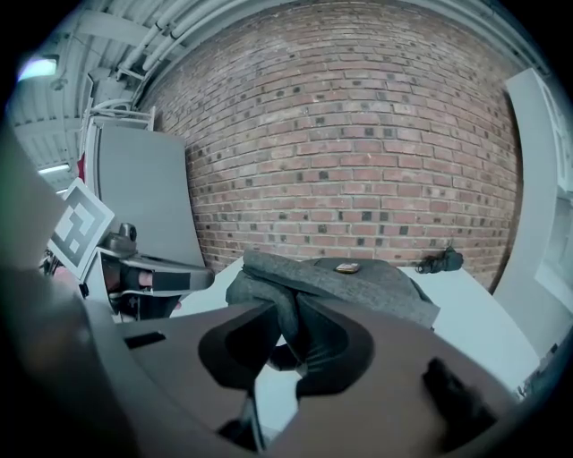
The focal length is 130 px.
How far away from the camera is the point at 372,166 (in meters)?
0.472

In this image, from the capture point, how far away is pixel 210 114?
59.3cm

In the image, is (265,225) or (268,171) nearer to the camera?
(268,171)

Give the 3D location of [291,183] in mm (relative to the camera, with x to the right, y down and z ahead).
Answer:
(9, -207, 593)

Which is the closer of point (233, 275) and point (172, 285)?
point (172, 285)

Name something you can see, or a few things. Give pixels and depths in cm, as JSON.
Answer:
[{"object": "dark grey backpack strap", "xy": [292, 324], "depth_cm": 9.7}]

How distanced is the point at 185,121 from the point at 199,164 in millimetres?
385

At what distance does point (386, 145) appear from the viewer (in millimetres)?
427

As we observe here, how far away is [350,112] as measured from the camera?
16.79 inches

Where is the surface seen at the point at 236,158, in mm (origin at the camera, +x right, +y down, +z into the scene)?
(-274, -369, 632)

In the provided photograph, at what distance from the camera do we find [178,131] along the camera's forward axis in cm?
69.5

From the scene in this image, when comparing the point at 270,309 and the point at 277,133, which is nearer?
the point at 270,309

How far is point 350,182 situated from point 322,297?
1.769ft

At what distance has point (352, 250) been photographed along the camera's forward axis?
23.55 inches

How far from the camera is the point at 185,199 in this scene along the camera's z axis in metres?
0.705

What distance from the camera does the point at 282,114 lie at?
19.92 inches

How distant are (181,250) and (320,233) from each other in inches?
31.77

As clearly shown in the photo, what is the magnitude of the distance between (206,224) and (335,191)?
819 mm
